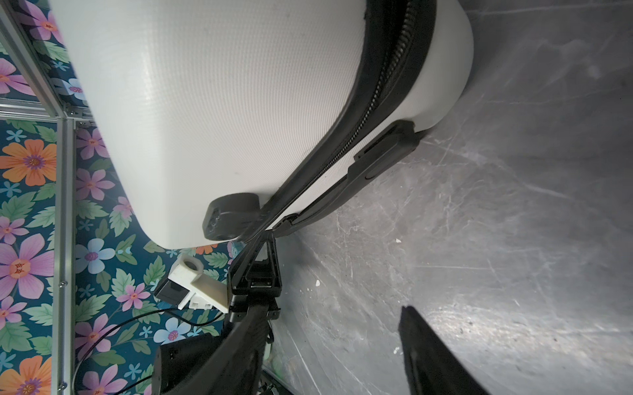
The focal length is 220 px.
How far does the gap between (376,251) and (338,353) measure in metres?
0.173

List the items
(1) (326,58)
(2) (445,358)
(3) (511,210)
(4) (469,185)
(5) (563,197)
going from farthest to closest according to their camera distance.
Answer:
(4) (469,185), (3) (511,210), (5) (563,197), (1) (326,58), (2) (445,358)

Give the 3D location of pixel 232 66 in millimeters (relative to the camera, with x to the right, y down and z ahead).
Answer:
(-35, -42, 78)

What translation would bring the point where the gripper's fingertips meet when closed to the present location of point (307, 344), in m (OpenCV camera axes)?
(-0.040, 0.202, 0.294)

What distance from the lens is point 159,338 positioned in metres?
0.661

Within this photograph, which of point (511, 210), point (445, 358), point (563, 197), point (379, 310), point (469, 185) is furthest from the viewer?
point (379, 310)

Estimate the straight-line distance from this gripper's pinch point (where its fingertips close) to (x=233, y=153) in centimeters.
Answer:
8.3

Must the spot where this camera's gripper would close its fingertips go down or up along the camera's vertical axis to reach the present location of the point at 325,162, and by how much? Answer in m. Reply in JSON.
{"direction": "up", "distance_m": 0.066}

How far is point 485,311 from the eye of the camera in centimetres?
17.3

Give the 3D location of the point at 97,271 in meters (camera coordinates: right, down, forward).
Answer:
(-0.658, 0.212, 0.621)

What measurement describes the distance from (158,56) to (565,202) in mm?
215

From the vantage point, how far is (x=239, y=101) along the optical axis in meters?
0.088

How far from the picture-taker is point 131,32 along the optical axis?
0.220 ft

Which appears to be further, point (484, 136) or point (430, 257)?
point (430, 257)

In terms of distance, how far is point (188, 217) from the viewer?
141mm

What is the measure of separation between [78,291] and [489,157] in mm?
941

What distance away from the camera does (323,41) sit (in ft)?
0.277

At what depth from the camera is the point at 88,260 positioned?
61.6cm

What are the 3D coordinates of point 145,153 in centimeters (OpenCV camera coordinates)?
(-8.2, -1.6, 9.8)

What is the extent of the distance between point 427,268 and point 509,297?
0.203 ft

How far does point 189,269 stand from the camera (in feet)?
1.005

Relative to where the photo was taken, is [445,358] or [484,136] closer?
[445,358]

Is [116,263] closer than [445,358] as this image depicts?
No

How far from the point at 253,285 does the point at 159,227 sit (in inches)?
6.95

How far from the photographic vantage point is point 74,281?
592 mm

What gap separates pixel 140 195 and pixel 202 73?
3.45 inches

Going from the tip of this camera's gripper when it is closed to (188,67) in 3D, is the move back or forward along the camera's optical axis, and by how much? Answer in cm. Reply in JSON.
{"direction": "back", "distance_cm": 2.0}
